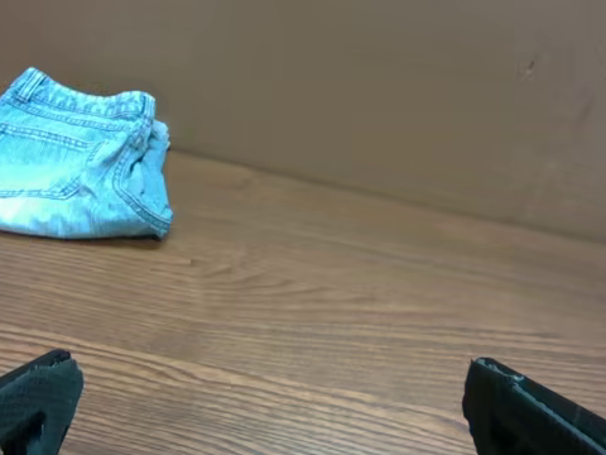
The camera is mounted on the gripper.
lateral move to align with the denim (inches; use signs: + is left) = +9.6
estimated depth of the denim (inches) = 17.3
